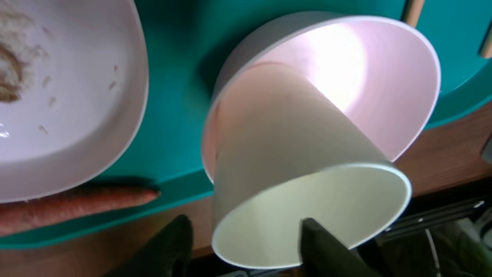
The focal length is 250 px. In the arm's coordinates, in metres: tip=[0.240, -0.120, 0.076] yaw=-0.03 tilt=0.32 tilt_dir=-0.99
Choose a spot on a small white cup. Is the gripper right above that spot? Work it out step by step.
Small white cup: at (303, 168)
Spot straight below the gripper: (220, 106)
Offset right in the picture ≈ 0.018 m
Offset up in the picture ≈ 0.032 m (measured in the arm's xy plane; from this camera angle, the point appears below the landing spot)
Picture right, in the arm's axes = (cos(yaw), sin(yaw)) = (cos(-0.03), sin(-0.03)) = (1.000, -0.030)
Picture up, in the arm's axes = (-sin(yaw), cos(yaw)) = (0.030, 1.000)
Move = offset right · picture right + offset up · picture up = 0.018 · (1.000, -0.030) + 0.032 · (0.030, 1.000) = (0.019, 0.031) m
Goal = tip + move = (0.240, -0.120) + (0.019, 0.031) = (0.259, -0.089) m
Length of the move = √(0.019² + 0.031²) = 0.036 m
Lined up (within 0.02 m)? 0.036 ≥ 0.02, so no
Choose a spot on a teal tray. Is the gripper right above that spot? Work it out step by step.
Teal tray: at (195, 29)
Spot straight below the gripper: (220, 106)
Offset right in the picture ≈ -0.009 m
Offset up in the picture ≈ 0.048 m
Picture right, in the arm's axes = (cos(yaw), sin(yaw)) = (cos(-0.03), sin(-0.03)) = (1.000, -0.030)
Picture up, in the arm's axes = (-sin(yaw), cos(yaw)) = (0.030, 1.000)
Move = offset right · picture right + offset up · picture up = -0.009 · (1.000, -0.030) + 0.048 · (0.030, 1.000) = (-0.008, 0.048) m
Goal = tip + move = (0.240, -0.120) + (-0.008, 0.048) = (0.232, -0.072) m
Length of the move = √((-0.008)² + 0.048²) = 0.049 m
Lined up (within 0.02 m)? 0.049 ≥ 0.02, so no
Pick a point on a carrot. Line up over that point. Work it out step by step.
Carrot: at (62, 207)
Spot straight below the gripper: (220, 106)
Offset right in the picture ≈ -0.113 m
Offset up in the picture ≈ -0.057 m
Picture right, in the arm's axes = (cos(yaw), sin(yaw)) = (cos(-0.03), sin(-0.03)) = (1.000, -0.030)
Picture up, in the arm's axes = (-sin(yaw), cos(yaw)) = (0.030, 1.000)
Move = offset right · picture right + offset up · picture up = -0.113 · (1.000, -0.030) + (-0.057) · (0.030, 1.000) = (-0.115, -0.054) m
Goal = tip + move = (0.240, -0.120) + (-0.115, -0.054) = (0.125, -0.174) m
Length of the move = √((-0.115)² + (-0.054)²) = 0.127 m
Lined up before moving (within 0.02 m)? 0.127 ≥ 0.02, so no
